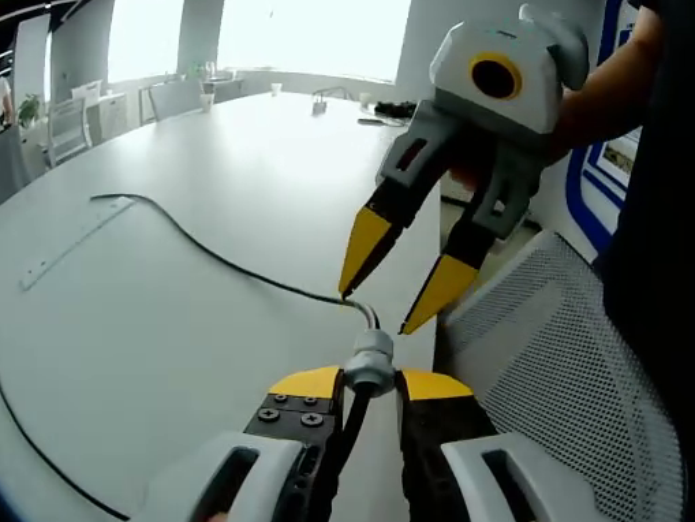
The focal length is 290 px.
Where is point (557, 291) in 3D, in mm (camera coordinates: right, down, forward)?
(180, 30, 202)

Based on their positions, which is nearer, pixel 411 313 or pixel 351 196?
pixel 411 313

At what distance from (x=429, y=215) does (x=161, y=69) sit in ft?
12.78

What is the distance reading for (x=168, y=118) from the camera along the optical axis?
1.03 m

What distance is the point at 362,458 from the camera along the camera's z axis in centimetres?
20.1

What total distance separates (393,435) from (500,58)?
28.0 cm

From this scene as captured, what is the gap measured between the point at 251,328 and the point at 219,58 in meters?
3.27

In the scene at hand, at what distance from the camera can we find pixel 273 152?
0.72 meters

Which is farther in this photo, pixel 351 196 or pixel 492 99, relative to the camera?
pixel 351 196

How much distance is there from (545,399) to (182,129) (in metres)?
1.20

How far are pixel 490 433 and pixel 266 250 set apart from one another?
374 mm

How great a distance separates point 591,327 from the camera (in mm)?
158

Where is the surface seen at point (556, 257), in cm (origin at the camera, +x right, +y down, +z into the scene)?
(18.6, 0.0, 21.1)

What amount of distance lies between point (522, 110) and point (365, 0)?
2.60m

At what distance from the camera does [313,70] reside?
7.226 feet

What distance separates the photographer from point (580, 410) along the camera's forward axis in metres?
0.14

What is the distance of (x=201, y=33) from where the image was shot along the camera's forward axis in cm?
214.8

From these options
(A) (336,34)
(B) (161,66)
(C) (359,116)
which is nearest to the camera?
(C) (359,116)

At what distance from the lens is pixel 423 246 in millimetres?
453

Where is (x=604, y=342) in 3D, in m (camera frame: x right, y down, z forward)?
(0.184, 0.065, 0.142)

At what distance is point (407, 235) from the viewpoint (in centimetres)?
47.3

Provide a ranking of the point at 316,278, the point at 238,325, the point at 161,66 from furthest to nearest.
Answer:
the point at 161,66
the point at 316,278
the point at 238,325
